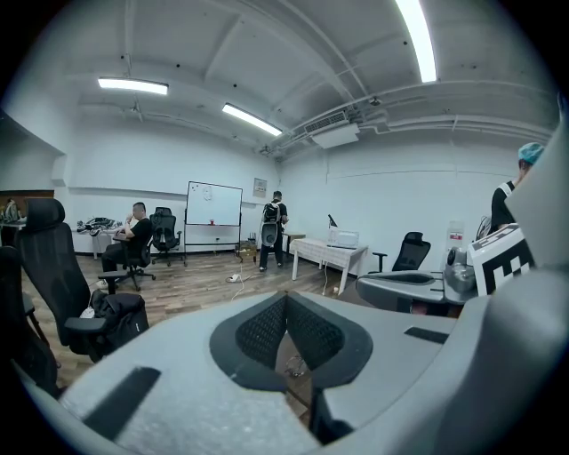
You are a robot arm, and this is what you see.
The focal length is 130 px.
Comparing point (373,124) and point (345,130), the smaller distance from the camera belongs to point (373,124).
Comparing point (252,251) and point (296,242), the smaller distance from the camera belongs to point (296,242).
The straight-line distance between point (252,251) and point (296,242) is 1.81m.
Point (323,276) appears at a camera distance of 2.60m.
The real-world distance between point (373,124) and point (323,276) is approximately 3.05m.
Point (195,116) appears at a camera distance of 2.11m.
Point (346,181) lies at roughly 2.73m from the camera.
